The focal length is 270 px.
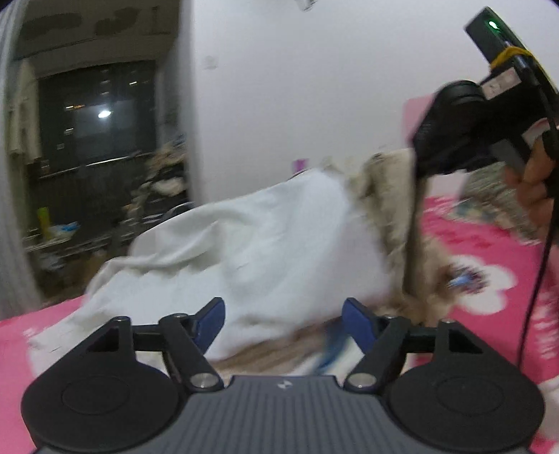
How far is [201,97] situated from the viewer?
144.9 centimetres

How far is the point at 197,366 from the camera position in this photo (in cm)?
6.5

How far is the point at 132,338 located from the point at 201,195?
1.559m

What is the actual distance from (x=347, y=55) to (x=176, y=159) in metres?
1.311

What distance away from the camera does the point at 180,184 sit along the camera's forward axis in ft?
5.823

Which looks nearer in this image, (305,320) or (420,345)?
(420,345)

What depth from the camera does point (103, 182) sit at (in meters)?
2.475

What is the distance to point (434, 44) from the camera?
923mm

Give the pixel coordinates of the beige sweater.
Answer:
(393, 224)

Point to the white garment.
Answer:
[253,242]

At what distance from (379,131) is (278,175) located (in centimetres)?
69.3

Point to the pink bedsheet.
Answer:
(496, 325)

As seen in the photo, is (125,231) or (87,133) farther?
(87,133)

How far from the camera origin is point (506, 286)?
0.325 m

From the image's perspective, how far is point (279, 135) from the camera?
1670mm

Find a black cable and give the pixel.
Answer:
[536,289]

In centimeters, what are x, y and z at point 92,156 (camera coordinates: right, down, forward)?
(-212.2, -83.1, 243.2)

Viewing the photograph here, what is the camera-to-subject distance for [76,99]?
222.5 cm

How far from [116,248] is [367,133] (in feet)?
6.289

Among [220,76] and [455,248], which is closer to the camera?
[455,248]

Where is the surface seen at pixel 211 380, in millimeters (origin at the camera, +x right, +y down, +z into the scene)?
(-18, 39, 59)
